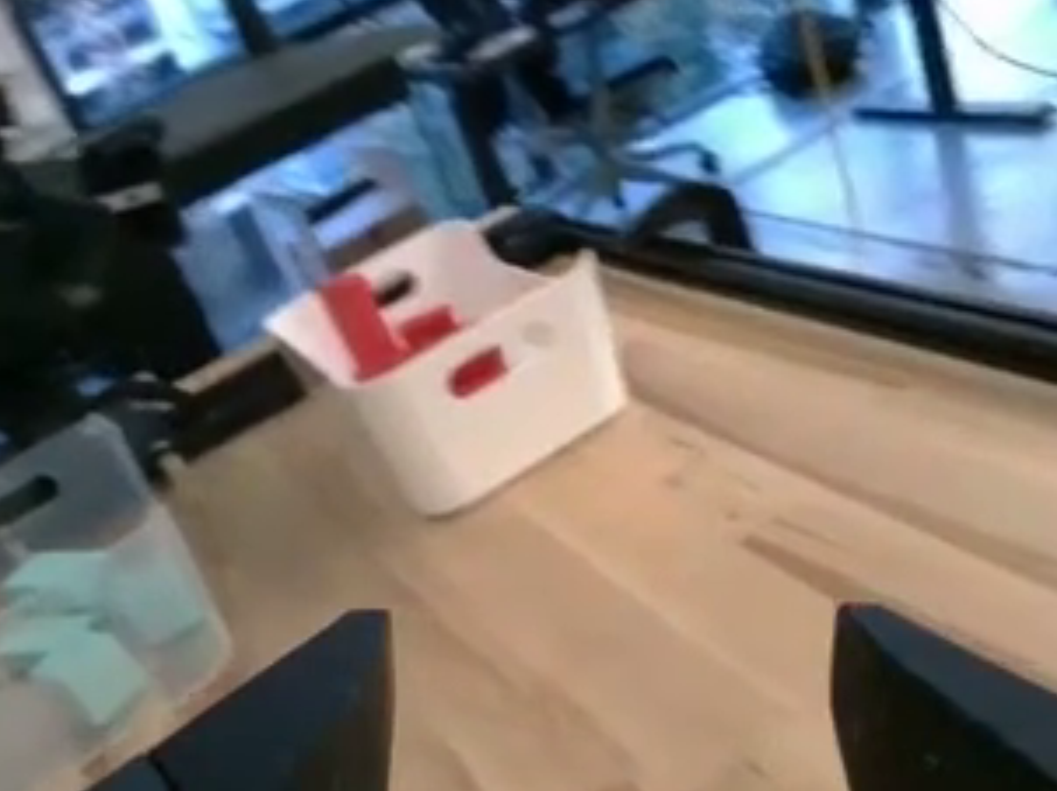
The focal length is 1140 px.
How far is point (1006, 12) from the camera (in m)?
3.989
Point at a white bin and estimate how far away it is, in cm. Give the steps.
Position in the image: (463, 442)
Edge pixels: (358, 418), (598, 266)
Size in the image = √((598 - 358)² + (418 - 266)²) = 284 px
Physical size ≈ 13.5 cm
Distance = focal length · physical size / size in the image = 1140 · 13.5 / 284 = 54.2 cm
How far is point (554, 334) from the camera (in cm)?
54.2
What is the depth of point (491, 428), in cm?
54.3
